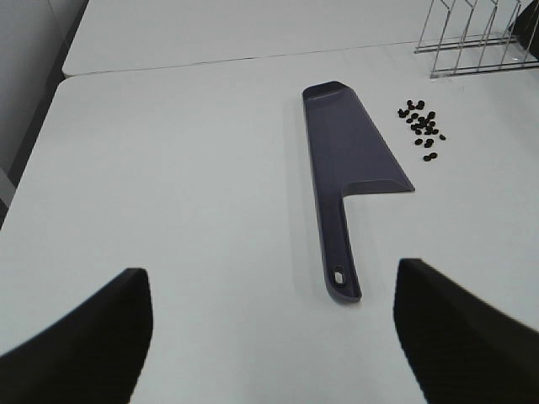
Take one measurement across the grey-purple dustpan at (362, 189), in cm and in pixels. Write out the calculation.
True span ≈ 10.8 cm
Opposite edges: (314, 196), (411, 183)
Span in the image = √((411 − 314)² + (196 − 183)²) = 98 px
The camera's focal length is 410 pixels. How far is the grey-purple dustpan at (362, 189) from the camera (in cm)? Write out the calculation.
Depth = focal length × true span ÷ span in the image = 410 × 10.8 ÷ 98 = 45.2 cm
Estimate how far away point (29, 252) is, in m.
0.421
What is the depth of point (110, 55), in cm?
65.0
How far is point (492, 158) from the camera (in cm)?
48.1
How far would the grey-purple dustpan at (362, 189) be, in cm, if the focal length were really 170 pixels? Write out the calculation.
Depth = focal length × true span ÷ span in the image = 170 × 10.8 ÷ 98 = 18.7 cm
